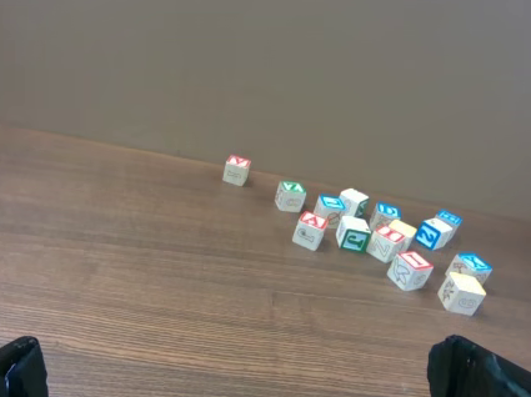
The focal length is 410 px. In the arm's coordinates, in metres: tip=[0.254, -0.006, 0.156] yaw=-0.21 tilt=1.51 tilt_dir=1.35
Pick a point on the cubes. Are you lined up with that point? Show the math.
Cubes: at (355, 234)
Going straight down, the gripper lands: below the picture
Offset right in the picture ≈ 0.162 m
Offset up in the picture ≈ 0.334 m
Picture right, in the arm's axes = (cos(yaw), sin(yaw)) = (cos(-0.21), sin(-0.21)) = (0.978, -0.208)
Picture up, in the arm's axes = (-sin(yaw), cos(yaw)) = (0.208, 0.978)
Move = offset right * picture right + offset up * picture up = 0.162 * (0.978, -0.208) + 0.334 * (0.208, 0.978) = (0.228, 0.293) m
Target = tip + move = (0.254, -0.006) + (0.228, 0.293) = (0.482, 0.287) m
Distance to move = sqrt(0.228^2 + 0.293^2) = 0.371 m
Lined up (within 0.02 m)? 0.371 >= 0.02, so no
